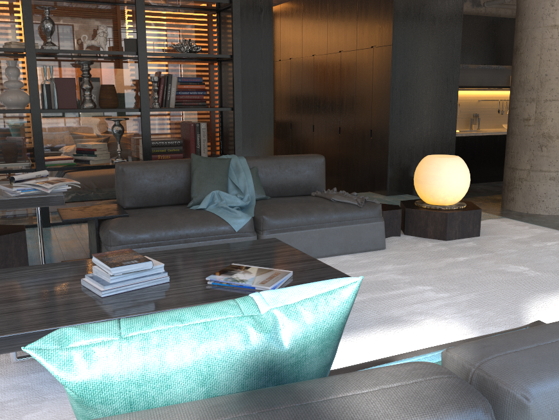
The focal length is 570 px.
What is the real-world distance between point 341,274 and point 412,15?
15.4 ft

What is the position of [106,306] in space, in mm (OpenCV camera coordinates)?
(-691, 386, 2278)

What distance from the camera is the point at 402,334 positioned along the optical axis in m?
2.77

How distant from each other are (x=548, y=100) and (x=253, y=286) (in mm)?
6621

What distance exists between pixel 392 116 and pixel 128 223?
3.93 meters

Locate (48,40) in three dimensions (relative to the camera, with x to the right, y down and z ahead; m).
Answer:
(-2.11, -1.55, 5.22)

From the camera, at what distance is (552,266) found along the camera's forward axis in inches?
152

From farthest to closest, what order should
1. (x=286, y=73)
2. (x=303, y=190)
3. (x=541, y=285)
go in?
1. (x=286, y=73)
2. (x=303, y=190)
3. (x=541, y=285)

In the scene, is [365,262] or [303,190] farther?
[303,190]

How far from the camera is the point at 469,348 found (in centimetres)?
104

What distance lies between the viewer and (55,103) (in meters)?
5.36

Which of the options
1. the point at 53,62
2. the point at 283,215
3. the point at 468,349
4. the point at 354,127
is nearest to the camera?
the point at 468,349

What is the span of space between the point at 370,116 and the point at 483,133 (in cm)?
467

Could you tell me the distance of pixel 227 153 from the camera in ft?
20.4

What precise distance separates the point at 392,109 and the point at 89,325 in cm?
602

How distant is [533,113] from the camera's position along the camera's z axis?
778 cm

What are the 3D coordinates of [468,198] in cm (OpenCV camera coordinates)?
(305, -19, 921)

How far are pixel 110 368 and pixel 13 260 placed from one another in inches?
114

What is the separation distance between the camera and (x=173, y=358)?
88 centimetres

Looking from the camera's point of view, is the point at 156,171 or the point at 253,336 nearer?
the point at 253,336

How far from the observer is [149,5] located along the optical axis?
576cm

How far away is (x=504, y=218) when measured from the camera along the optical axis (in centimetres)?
545

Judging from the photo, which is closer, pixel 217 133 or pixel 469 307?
pixel 469 307
